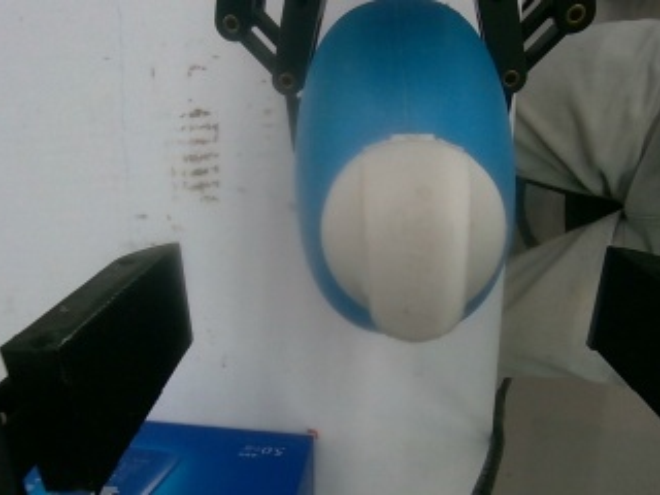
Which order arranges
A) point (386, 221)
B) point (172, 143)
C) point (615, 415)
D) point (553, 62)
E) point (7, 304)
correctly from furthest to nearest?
point (615, 415)
point (553, 62)
point (7, 304)
point (172, 143)
point (386, 221)

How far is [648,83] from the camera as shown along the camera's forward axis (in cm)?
40.8

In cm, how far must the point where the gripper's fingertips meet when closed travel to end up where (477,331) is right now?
26.3

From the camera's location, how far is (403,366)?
359 mm

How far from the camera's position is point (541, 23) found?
0.126 meters

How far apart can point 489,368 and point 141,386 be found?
0.322 m

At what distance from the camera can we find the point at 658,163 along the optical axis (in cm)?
42.5

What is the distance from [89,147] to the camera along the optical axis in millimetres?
365

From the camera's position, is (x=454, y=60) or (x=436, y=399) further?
(x=436, y=399)

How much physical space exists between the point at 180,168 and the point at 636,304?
33.6 centimetres

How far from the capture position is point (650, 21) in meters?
0.438

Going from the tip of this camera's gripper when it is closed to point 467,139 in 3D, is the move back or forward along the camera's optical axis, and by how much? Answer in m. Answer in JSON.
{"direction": "back", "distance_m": 0.022}

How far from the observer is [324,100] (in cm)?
10.1

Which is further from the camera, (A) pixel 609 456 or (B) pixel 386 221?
(A) pixel 609 456

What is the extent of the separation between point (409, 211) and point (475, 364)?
31.5 centimetres

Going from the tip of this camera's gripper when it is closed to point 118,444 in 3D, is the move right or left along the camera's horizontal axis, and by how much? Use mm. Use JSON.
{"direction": "left", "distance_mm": 48}

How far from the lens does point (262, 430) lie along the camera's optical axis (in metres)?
0.379

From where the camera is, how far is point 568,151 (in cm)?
45.8

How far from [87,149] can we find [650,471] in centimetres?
125.6

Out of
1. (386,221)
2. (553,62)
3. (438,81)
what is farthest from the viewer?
(553,62)

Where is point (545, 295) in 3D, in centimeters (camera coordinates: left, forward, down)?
(-23.2, 47.3, 5.2)

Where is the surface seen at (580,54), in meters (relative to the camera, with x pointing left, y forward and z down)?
(-0.246, 0.428, -0.189)

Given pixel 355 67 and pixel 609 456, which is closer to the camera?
pixel 355 67

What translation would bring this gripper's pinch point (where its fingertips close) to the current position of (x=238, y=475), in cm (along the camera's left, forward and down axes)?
(7.9, 20.8, 15.6)

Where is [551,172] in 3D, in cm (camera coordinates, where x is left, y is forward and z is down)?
(-25.8, 51.0, -8.8)

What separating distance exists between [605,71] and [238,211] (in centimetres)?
37.1

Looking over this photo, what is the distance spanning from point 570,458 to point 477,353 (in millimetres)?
895
